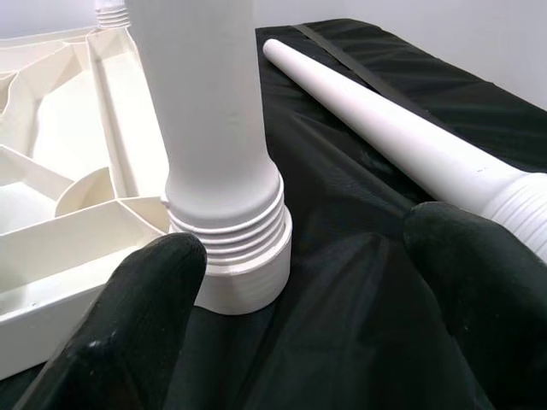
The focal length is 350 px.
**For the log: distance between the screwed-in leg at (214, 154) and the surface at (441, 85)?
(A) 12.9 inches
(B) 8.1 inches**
A

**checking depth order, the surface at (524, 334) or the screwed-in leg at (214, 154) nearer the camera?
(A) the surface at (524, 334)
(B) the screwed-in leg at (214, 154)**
A

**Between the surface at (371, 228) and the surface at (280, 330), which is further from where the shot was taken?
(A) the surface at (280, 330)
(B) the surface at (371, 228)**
B

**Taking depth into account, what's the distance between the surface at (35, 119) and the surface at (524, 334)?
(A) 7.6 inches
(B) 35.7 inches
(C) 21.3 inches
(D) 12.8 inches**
D

